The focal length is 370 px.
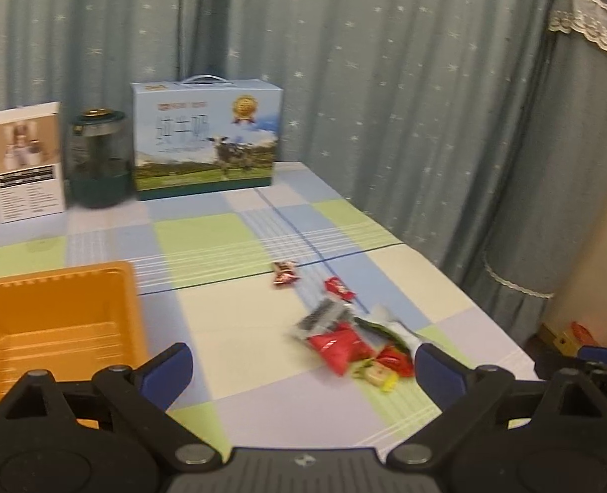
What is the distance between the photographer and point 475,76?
1070 millimetres

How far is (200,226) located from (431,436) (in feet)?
1.856

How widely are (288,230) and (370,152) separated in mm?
628

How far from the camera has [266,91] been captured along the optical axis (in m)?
0.650

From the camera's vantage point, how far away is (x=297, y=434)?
30.9cm

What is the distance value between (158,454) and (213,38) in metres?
0.857

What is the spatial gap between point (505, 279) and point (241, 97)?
1.210 m

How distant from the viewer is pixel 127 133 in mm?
582

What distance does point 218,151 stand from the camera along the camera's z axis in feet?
2.187

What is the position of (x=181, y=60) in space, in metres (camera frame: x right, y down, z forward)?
(-0.255, -0.390, 0.680)

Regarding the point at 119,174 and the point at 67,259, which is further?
the point at 119,174

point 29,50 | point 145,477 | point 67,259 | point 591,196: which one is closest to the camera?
point 145,477

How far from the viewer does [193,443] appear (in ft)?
0.202

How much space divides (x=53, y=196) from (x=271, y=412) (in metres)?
0.528

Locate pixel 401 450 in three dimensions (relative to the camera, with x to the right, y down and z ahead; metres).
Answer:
(0.018, 0.037, 0.059)

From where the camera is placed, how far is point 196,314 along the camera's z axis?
0.423m

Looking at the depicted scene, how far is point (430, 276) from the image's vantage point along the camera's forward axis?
0.559 meters

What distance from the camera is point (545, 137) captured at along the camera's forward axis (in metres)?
1.069

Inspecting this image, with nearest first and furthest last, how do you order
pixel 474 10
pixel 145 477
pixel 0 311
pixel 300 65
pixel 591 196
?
pixel 145 477 → pixel 0 311 → pixel 300 65 → pixel 474 10 → pixel 591 196

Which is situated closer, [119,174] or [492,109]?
[119,174]

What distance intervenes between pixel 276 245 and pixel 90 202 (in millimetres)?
344

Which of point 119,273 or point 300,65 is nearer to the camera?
point 119,273

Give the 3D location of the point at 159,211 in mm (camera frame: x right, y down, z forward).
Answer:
(-250, -61, 611)
